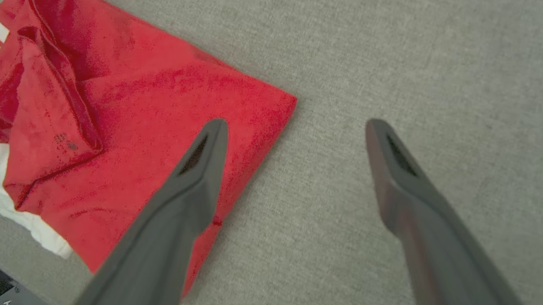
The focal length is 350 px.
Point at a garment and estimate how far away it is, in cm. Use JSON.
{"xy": [121, 119], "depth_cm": 21.9}
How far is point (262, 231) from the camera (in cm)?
21.3
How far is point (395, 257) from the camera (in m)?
0.197
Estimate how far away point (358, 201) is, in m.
0.205
